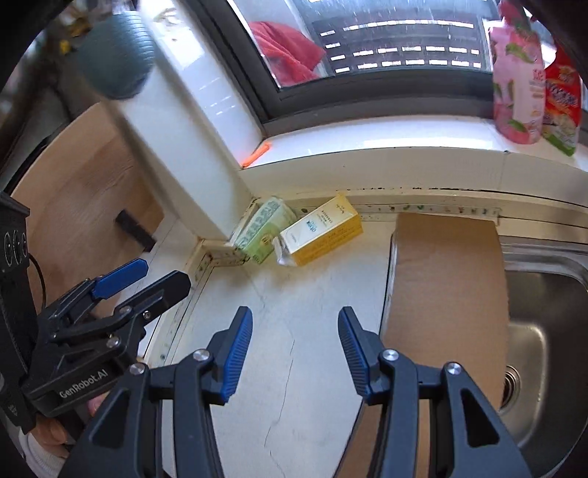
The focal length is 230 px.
Query: how long is the thing, the trash seen at (274, 216)
[mm]
Result: About 101 millimeters
Query: how long is the thing, the yellow-and-white rectangular cardboard toothpaste box
[mm]
Result: About 106 millimeters
Query: How far from the camera would you say the trash seen at (274, 216) is? [mm]
Result: About 356 millimeters
Query: Planning a pinch grasp on the yellow-and-white rectangular cardboard toothpaste box: how wide is it? [mm]
Result: About 62 millimeters
